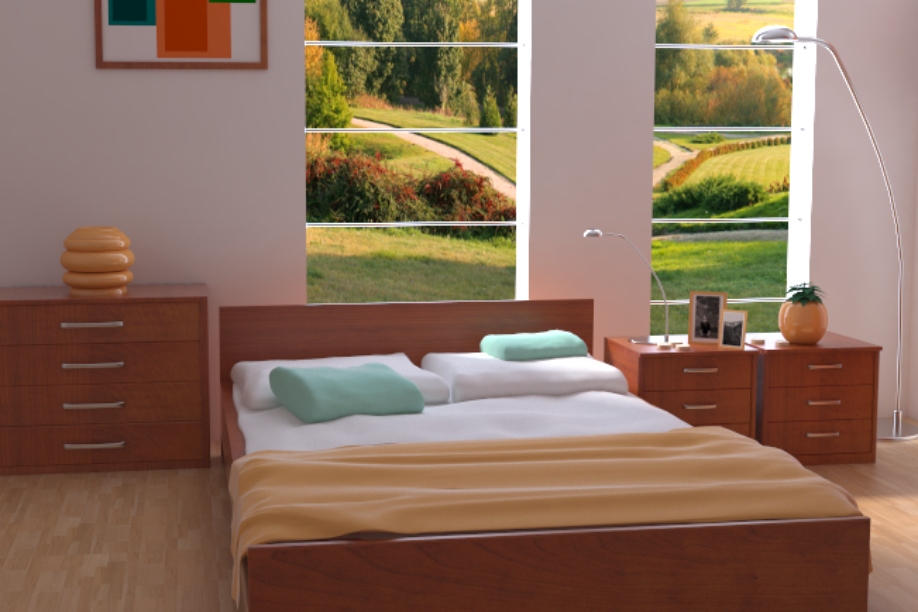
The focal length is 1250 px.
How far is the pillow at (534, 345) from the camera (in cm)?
452.7
